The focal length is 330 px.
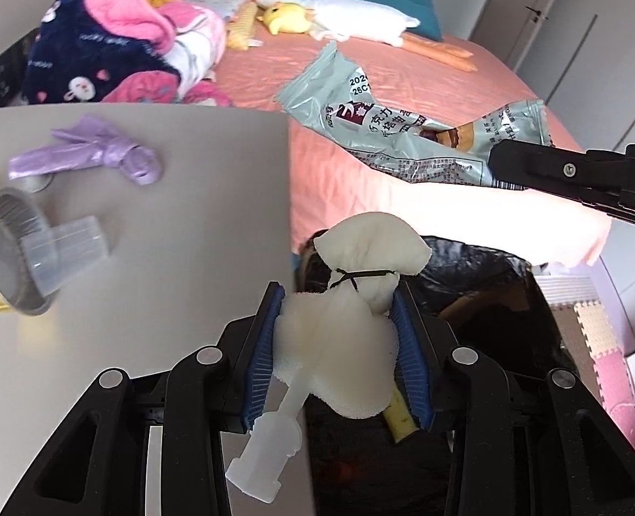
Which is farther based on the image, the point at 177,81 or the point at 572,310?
the point at 572,310

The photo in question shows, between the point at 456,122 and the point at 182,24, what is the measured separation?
0.892 metres

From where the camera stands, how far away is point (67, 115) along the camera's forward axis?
0.270m

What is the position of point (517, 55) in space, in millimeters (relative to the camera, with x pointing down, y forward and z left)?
(-1553, 1922, -1574)

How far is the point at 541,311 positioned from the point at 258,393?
0.416 meters

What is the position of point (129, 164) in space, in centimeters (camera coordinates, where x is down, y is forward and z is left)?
(-7.0, 22.9, 15.1)

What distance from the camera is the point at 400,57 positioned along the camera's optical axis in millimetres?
1221

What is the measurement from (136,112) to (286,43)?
1.012 metres

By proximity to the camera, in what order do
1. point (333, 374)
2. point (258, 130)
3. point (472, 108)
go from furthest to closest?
1. point (472, 108)
2. point (258, 130)
3. point (333, 374)

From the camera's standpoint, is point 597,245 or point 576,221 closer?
point 576,221

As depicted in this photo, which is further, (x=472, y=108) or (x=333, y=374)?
(x=472, y=108)

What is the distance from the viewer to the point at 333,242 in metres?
0.125

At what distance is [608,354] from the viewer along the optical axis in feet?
3.676

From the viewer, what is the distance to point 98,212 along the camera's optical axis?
222 mm

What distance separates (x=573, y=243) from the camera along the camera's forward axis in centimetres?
110.3

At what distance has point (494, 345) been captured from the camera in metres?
0.457

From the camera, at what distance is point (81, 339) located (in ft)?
0.560

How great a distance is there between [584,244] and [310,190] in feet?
4.012

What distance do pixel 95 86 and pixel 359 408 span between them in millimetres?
526

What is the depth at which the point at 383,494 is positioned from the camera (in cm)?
38.2

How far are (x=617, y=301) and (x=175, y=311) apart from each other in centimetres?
218.0

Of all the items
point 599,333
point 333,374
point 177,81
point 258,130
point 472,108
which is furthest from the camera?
point 599,333

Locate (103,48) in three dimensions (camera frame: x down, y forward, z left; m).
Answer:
(-0.294, 0.346, 0.326)
